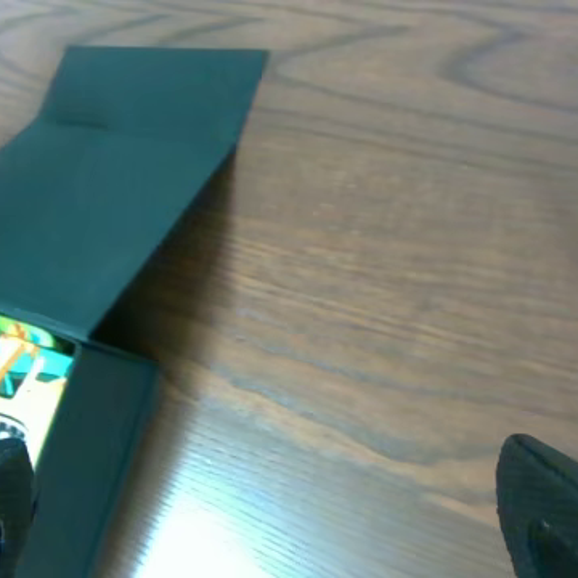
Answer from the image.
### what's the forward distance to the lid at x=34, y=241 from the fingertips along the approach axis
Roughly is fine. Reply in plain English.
The along-axis distance from the fingertips to the lid at x=34, y=241 works out to 24 cm.

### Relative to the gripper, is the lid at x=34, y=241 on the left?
yes

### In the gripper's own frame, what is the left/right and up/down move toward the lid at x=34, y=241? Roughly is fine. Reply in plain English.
To line the gripper up with the lid at x=34, y=241 in its own frame, it should move 15 cm to the left and 4 cm down.

